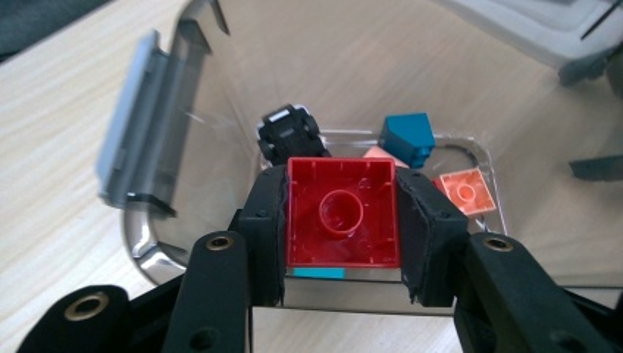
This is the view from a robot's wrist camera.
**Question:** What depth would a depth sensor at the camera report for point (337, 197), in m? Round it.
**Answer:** about 0.11 m

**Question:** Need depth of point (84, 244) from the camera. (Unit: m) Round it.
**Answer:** about 0.24 m

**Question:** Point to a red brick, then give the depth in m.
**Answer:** (341, 214), 0.11 m

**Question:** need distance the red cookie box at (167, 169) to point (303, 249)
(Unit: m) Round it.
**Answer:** No red cookie box in view, so I can't say.

